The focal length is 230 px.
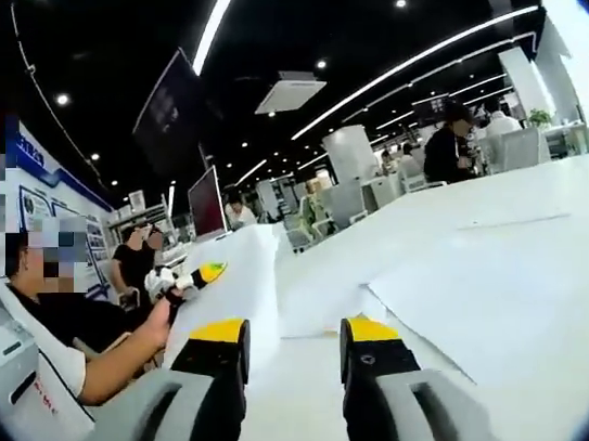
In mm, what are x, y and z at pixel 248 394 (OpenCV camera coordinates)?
(-49, 188, 189)

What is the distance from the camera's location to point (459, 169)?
1438mm

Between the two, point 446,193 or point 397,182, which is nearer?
point 446,193

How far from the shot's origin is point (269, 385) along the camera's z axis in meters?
0.200

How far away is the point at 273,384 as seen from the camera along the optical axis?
0.200 m

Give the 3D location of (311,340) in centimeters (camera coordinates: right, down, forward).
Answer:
(2.2, 15.5, 26.5)

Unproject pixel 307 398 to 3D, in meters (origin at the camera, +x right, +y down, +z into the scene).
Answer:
(0.012, 0.168, 0.167)

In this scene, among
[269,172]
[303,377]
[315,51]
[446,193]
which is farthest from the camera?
[269,172]

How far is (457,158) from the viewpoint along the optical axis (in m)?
1.422

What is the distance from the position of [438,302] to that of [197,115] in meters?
0.837

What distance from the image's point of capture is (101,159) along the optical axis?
113.99 inches

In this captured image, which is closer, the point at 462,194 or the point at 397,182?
the point at 462,194

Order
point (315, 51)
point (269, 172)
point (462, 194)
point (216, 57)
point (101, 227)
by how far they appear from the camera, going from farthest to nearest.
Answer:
point (269, 172) → point (101, 227) → point (315, 51) → point (216, 57) → point (462, 194)

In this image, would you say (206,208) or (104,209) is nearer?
(206,208)

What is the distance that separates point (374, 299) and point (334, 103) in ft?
16.483

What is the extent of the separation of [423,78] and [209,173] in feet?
18.927

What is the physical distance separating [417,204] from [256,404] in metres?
0.839

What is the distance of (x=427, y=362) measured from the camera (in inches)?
5.93

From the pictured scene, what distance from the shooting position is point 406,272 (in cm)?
33.9

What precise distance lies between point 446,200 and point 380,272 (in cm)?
48.0

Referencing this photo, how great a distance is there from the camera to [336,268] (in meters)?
0.495

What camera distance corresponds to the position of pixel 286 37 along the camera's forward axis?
2224mm

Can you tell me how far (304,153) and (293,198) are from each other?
123.3cm
